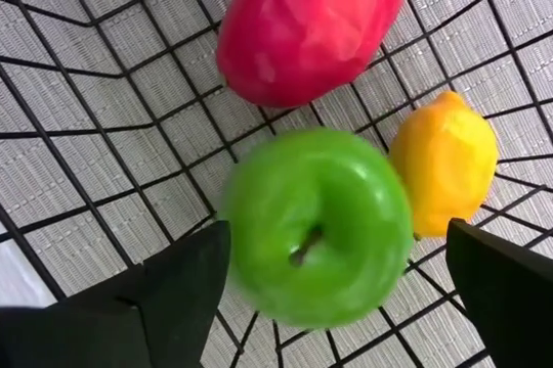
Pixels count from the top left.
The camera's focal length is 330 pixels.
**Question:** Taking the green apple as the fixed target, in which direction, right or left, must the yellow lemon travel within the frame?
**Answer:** left

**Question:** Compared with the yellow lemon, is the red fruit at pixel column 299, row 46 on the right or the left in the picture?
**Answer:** left

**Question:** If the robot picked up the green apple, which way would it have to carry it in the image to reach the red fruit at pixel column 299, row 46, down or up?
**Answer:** up

